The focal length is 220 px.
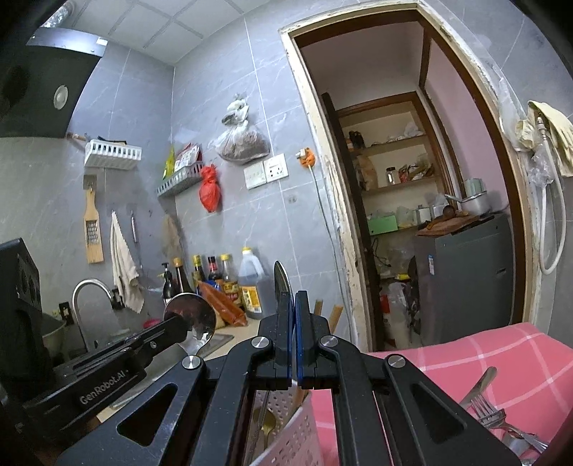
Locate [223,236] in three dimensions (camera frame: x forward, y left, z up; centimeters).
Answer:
(87.5, 26.3, 2.2)

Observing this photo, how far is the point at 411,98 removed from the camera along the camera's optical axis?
1460 mm

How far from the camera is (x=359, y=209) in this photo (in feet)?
4.890

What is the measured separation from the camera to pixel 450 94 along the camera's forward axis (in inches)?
35.27

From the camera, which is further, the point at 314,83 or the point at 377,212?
the point at 377,212

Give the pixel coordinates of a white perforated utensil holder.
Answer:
(290,434)

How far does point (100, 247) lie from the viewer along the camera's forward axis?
0.603 metres

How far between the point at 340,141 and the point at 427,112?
0.939 m

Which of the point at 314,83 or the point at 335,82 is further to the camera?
the point at 335,82

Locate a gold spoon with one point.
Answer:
(267, 427)

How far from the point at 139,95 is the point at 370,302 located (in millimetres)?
1516

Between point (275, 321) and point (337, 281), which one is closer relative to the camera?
point (275, 321)

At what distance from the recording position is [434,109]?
127.7 cm

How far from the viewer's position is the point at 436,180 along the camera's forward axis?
1.603 meters

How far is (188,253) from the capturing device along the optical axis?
978mm

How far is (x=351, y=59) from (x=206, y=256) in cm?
194.8

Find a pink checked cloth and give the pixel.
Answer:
(466,362)

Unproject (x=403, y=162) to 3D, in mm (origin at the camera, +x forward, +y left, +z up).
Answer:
(1738, -1058, 729)

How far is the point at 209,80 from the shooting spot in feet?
2.857

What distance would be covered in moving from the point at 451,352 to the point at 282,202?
0.659m
